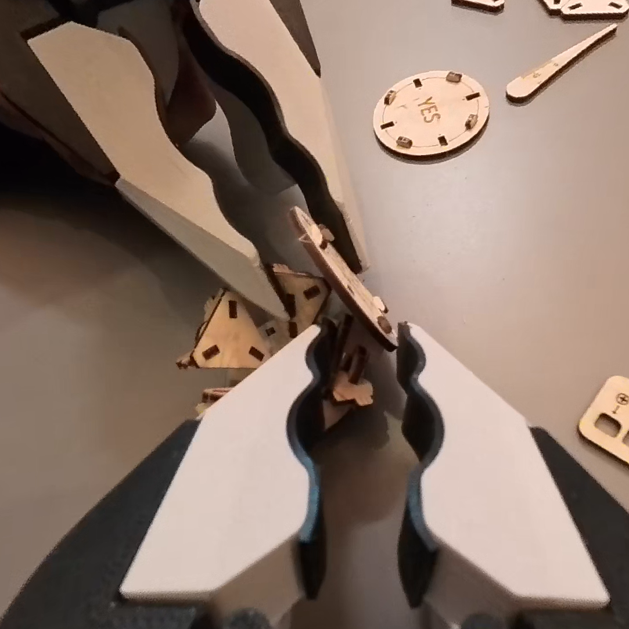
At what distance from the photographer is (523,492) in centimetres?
7.2

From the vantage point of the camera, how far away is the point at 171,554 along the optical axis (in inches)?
2.65

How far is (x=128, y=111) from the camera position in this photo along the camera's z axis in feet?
0.494

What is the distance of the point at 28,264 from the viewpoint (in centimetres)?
25.4

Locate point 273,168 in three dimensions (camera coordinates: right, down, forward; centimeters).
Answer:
(-1.4, -5.5, 19.7)

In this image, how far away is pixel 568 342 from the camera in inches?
6.11

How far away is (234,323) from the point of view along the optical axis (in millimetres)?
154

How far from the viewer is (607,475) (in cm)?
13.1

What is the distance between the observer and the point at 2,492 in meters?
0.192

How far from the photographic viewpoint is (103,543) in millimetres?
70
